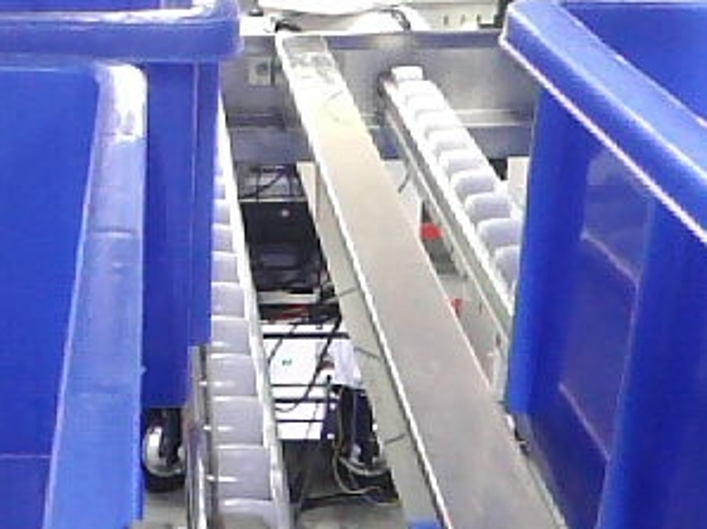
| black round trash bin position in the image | Not visible |
| the spot at pixel (644, 442) camera distance | 38.2 cm |
| large glossy deep-blue plastic bin pixel | (105, 259) |
